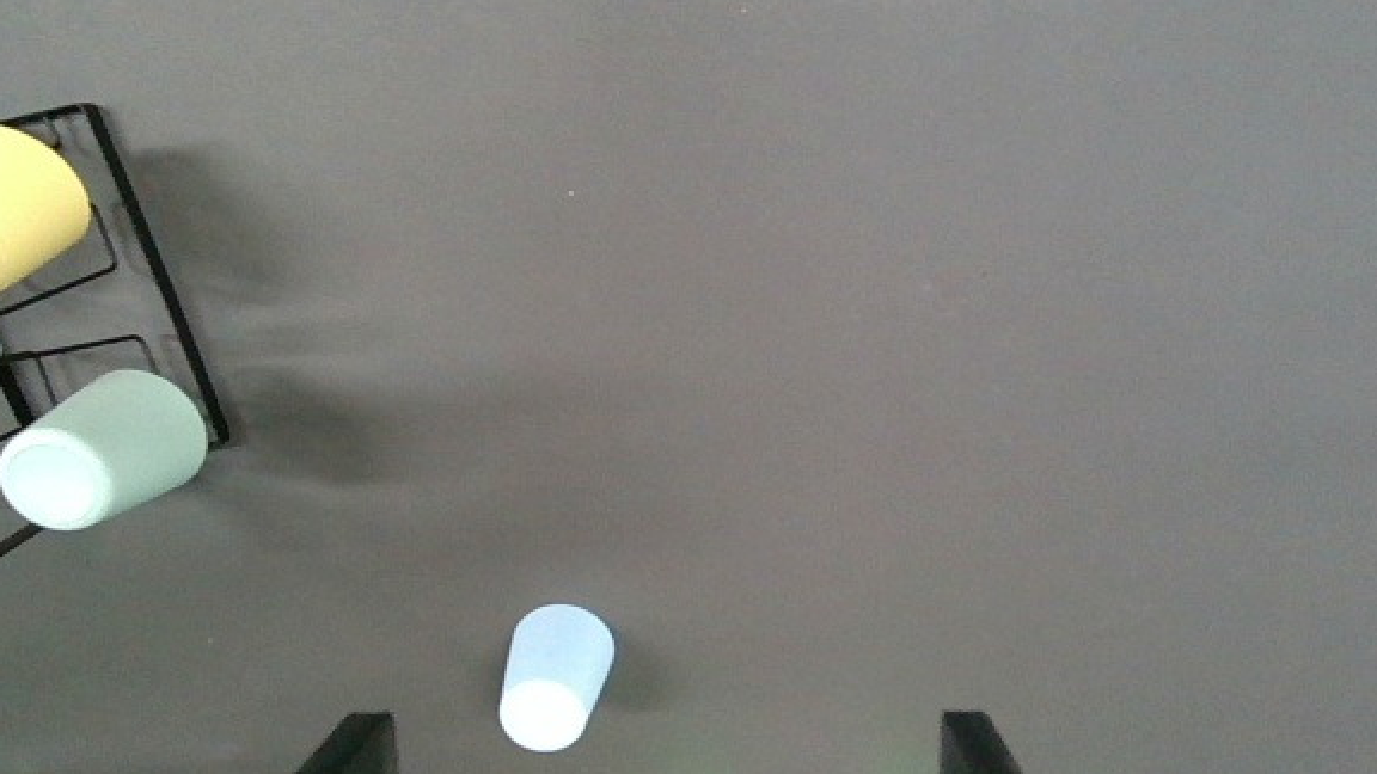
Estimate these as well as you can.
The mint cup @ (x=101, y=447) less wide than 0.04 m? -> no
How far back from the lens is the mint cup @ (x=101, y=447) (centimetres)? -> Its depth is about 48.0 cm.
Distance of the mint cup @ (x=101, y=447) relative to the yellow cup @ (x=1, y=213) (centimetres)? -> ~12.5 cm
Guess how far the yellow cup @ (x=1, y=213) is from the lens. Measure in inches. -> About 18.0 in.
